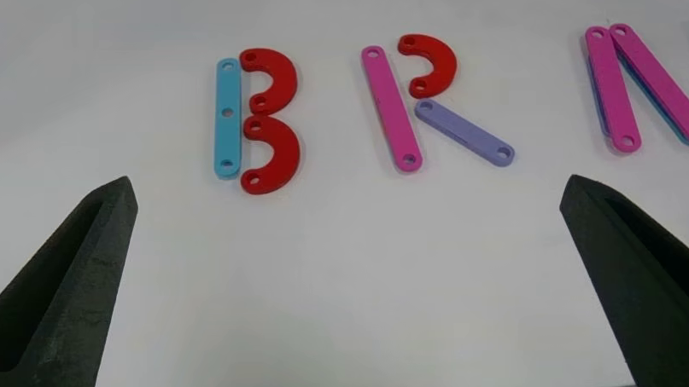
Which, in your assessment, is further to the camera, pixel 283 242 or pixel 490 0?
pixel 490 0

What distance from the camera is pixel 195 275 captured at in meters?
0.37

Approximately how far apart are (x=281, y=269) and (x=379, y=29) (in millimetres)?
239

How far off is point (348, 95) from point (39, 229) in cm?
25.9

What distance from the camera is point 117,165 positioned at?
1.387ft

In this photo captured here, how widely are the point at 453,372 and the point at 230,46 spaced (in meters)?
0.33

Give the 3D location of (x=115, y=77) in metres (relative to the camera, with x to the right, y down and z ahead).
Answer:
(-0.200, -0.101, 0.472)

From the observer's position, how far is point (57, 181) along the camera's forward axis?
41.6cm

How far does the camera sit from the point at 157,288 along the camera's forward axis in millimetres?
369

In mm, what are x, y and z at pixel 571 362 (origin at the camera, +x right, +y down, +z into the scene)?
(139, 104, 341)

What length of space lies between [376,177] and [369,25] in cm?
15.8

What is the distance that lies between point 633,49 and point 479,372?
29.8cm

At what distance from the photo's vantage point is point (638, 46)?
1.513ft

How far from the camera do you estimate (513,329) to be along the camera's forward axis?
1.155 feet

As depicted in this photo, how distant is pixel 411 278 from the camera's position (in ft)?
1.22

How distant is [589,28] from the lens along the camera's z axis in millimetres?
473

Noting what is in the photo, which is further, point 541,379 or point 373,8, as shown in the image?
point 373,8

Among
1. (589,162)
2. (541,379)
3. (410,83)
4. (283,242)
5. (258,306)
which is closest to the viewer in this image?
(541,379)

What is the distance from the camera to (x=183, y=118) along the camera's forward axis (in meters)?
0.45

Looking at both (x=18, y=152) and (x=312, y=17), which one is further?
(x=312, y=17)

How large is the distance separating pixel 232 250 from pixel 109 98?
0.19 meters

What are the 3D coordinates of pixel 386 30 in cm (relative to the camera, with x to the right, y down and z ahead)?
(3.5, -14.2, 49.0)

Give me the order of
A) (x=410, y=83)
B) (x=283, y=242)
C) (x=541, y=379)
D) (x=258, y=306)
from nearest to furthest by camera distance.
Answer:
(x=541, y=379)
(x=258, y=306)
(x=283, y=242)
(x=410, y=83)
